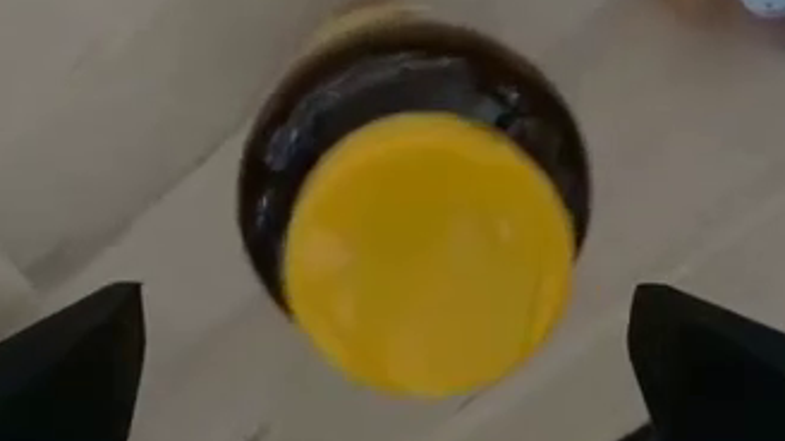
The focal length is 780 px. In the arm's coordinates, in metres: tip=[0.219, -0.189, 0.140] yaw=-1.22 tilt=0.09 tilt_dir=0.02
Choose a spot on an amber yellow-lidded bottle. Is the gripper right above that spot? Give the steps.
Amber yellow-lidded bottle: at (424, 238)
Spot straight below the gripper: (389, 282)
Error right in the image ~ 0.005 m
Error up in the image ~ 0.008 m
Image right, in the arm's axes = (cos(yaw), sin(yaw)) = (cos(-1.22), sin(-1.22)) = (0.344, -0.939)
Image up, in the arm's axes = (-sin(yaw), cos(yaw)) = (0.939, 0.344)
Move = error right * image right + error up * image up = 0.005 * (0.344, -0.939) + 0.008 * (0.939, 0.344) = (0.009, -0.002) m
Target = tip + move = (0.219, -0.189) + (0.009, -0.002) = (0.228, -0.191) m
Distance to move = sqrt(0.009**2 + (-0.002)**2) = 0.009 m
Lined up (within 0.02 m)? 0.009 < 0.02, so yes
